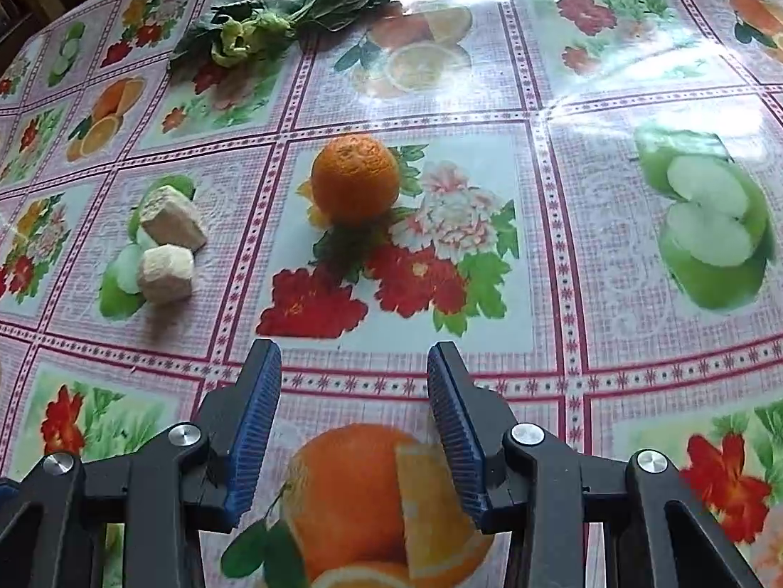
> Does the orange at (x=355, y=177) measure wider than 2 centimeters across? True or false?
true
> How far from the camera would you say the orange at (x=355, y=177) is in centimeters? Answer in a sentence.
That's 15.7 centimeters.
